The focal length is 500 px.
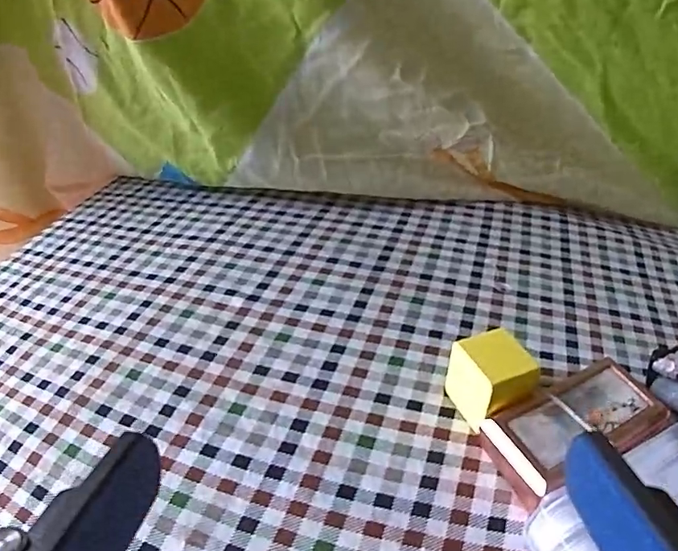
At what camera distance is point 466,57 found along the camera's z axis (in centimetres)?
29.1

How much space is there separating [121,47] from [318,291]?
22.8cm

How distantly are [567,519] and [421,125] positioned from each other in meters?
0.257

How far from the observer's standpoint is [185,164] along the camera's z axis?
35.2 cm

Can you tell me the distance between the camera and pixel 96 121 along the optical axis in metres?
0.358

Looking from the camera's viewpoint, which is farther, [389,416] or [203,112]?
[203,112]

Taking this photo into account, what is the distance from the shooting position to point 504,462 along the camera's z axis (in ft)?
0.531

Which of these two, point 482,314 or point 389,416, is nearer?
point 389,416

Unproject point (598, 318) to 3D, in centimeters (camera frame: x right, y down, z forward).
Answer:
(14.4, 2.3, 24.5)

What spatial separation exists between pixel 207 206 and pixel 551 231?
250 millimetres

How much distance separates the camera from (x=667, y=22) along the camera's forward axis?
0.222 meters

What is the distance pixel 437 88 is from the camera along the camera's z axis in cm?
30.1

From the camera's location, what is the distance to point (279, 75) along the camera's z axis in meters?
0.310

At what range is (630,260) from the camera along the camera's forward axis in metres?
0.293

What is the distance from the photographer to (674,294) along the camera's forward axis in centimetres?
26.3

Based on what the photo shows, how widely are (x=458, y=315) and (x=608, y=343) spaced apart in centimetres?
8.2

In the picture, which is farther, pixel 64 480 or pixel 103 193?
pixel 103 193

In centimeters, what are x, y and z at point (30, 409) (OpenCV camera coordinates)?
(-14.5, 6.1, 19.1)

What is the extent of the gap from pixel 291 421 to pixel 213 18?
26.1cm

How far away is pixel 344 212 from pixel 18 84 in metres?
0.326

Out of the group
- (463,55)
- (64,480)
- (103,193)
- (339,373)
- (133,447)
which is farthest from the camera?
(103,193)

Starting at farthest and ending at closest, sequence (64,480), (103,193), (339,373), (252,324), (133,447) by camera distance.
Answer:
(103,193) → (252,324) → (339,373) → (64,480) → (133,447)

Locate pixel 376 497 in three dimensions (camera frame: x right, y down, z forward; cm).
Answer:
(1.3, 7.9, 16.3)
